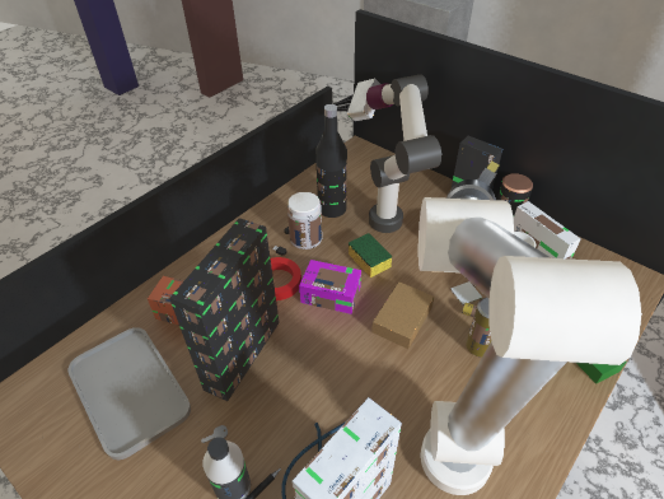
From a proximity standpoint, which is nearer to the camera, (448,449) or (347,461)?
(347,461)

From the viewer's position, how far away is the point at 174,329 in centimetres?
111.9

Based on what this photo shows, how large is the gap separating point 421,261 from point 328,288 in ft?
1.630

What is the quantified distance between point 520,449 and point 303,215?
651mm

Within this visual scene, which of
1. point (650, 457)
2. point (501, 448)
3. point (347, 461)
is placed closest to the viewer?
point (347, 461)

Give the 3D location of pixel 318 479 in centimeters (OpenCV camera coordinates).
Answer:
(-1.7, 29.7, 67.3)

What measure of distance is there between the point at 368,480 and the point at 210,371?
350mm

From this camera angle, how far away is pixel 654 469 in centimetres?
175.9

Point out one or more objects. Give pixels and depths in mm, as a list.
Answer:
- bottle (227, 471): 788 mm
- jar (304, 220): 1208 mm
- box (330, 287): 1118 mm

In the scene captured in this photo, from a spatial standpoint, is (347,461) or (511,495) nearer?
(347,461)

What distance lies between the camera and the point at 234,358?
96.8cm

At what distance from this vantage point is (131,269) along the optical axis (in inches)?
51.25

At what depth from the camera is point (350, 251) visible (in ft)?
4.102

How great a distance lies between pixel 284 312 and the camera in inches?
45.16

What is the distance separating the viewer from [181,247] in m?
1.405

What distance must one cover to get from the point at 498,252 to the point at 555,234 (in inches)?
29.35

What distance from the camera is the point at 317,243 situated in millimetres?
1278

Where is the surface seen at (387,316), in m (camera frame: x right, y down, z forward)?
(0.116, 0.140, 1.089)
